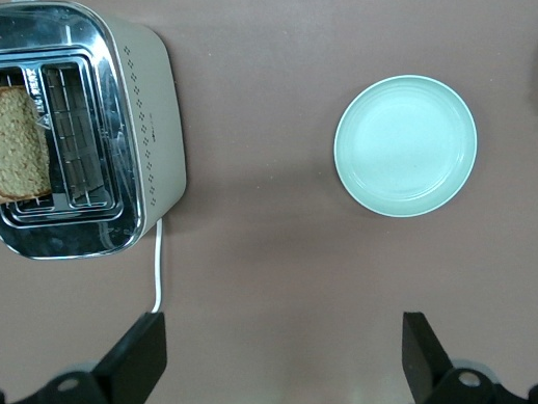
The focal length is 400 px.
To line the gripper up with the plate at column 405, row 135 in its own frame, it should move 5.6 inches right and 2.9 inches up.
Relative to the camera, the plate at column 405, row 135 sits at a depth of 22.4 inches.
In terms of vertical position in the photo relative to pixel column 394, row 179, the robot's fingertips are further down.
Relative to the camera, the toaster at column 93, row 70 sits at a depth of 14.5 inches.
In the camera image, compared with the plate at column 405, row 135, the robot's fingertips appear lower.
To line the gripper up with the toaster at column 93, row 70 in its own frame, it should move 7.5 inches left and 5.3 inches up.
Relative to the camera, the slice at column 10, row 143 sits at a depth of 14.6 inches.
